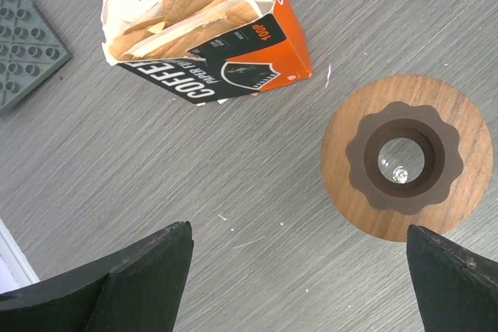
* **the orange filter box at (216, 33) left-right relation to gripper:** Left.
* **forward gap from the jaw tips along the gripper's pointing direction to the orange filter box at (216, 33):** 0.166 m.
